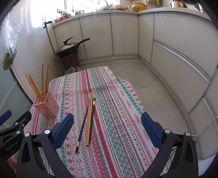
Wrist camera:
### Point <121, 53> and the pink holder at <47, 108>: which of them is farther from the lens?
point <121, 53>

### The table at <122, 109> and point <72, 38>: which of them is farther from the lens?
point <72, 38>

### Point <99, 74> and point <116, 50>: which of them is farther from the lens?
point <116, 50>

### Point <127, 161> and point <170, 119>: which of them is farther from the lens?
point <170, 119>

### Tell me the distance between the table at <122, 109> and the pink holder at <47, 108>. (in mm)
approx. 302 millimeters

